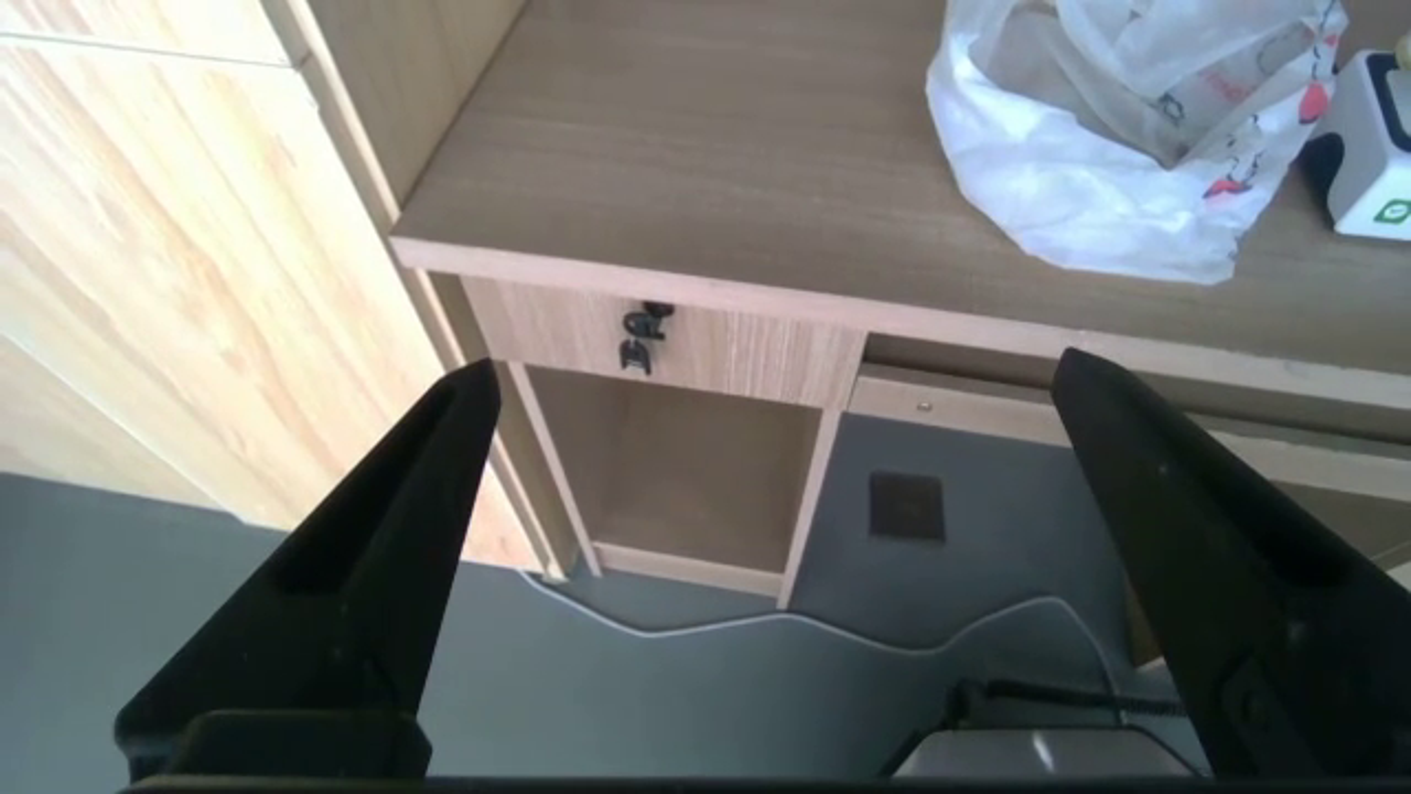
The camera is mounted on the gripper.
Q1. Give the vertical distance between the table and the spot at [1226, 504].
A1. About 25.3 cm.

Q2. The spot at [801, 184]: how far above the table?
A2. About 0.0 cm.

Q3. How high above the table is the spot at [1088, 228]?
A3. About 3.7 cm.

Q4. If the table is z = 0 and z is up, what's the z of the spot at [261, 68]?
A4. About 10.7 cm.

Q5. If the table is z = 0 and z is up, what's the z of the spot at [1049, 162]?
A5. About 5.9 cm.

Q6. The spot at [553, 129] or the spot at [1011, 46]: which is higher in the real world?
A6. The spot at [1011, 46].

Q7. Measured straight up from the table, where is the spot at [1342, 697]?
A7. About 26.2 cm.

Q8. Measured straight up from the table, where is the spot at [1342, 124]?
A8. About 4.3 cm.

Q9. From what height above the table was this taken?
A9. About 33.8 cm.

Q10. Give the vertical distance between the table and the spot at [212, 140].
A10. About 5.2 cm.

